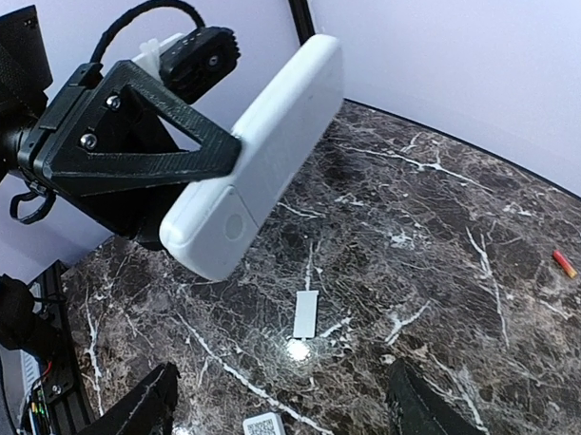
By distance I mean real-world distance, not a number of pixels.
Prompt: How much distance lies between the point at (265, 277) and the point at (165, 155), point to point?
Response: around 31.8 centimeters

Prompt: Compare the point at (199, 288) with the point at (362, 81): which one is closer to the camera?
Response: the point at (199, 288)

Prompt: What distance is the point at (186, 41) from the camera at?
Response: around 17.8 centimeters

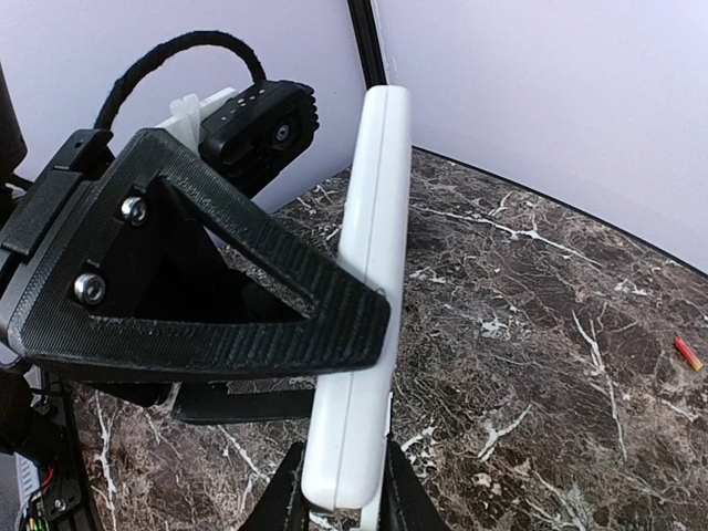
Prompt: How much distance lies between the point at (49, 144) and the point at (144, 215), point to point?
Response: around 49.0 centimeters

Prompt: Compare the point at (144, 215) with the point at (49, 144): which one is closer to the camera?
Response: the point at (144, 215)

Prompt: What distance is the point at (297, 269) from the camera at?
Response: around 8.0 centimeters

